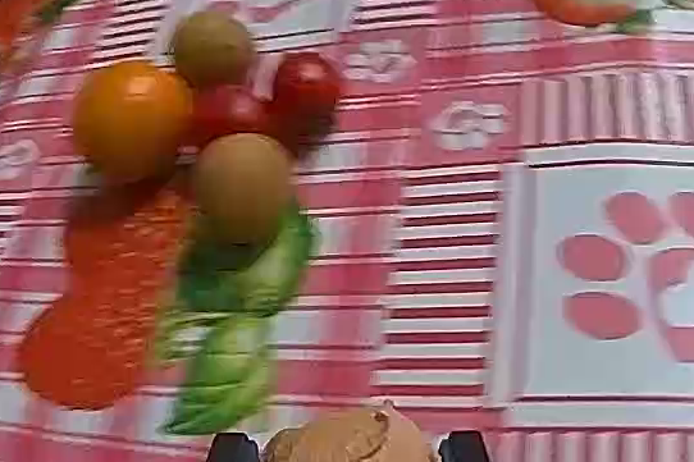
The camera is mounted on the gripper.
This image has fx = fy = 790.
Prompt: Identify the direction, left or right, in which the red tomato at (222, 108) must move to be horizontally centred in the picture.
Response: right

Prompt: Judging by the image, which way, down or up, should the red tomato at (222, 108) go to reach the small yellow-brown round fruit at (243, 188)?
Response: down

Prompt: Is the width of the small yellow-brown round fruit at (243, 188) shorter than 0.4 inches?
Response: nope

